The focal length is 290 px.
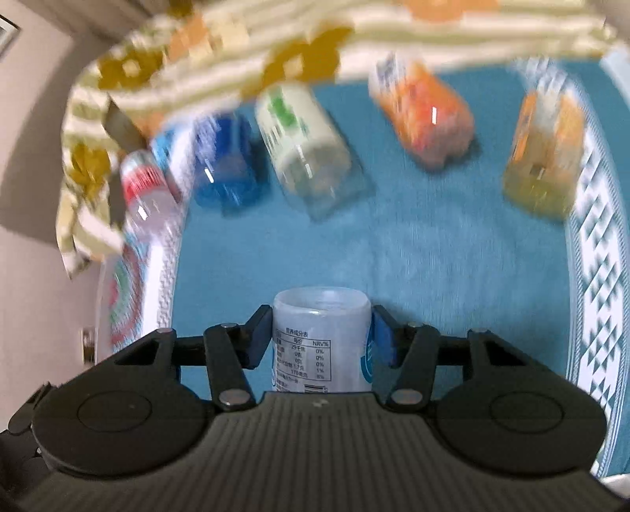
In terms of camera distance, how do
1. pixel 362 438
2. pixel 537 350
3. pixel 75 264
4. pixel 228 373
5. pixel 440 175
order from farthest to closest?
1. pixel 75 264
2. pixel 440 175
3. pixel 537 350
4. pixel 228 373
5. pixel 362 438

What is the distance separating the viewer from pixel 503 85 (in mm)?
214

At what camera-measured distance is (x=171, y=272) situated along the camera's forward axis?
31.6 centimetres

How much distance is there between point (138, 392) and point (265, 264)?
21.6cm

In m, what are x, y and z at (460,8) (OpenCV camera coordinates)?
(0.314, -0.522, 0.438)

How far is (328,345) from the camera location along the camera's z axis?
0.12m

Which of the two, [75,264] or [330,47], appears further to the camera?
[75,264]

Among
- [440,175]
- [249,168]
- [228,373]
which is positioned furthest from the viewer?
[249,168]

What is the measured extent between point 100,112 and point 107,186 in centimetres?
33.8

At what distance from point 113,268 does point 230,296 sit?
0.21 metres

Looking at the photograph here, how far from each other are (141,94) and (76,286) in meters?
0.80

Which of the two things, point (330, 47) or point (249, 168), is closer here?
point (249, 168)

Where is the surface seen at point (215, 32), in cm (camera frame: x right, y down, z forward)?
(-37.0, -75.1, 80.4)

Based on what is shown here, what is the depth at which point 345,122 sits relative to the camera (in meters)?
0.27

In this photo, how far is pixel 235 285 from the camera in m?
0.28

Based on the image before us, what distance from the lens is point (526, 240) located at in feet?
0.60

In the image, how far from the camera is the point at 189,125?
1.252 ft

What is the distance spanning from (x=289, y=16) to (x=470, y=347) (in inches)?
35.89

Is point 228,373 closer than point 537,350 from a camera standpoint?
Yes

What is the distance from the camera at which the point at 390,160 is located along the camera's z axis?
0.24 m

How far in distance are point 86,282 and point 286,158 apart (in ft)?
3.84

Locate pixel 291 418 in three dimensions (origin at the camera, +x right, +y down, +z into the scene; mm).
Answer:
(-5, 35, 51)

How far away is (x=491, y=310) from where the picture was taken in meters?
0.18
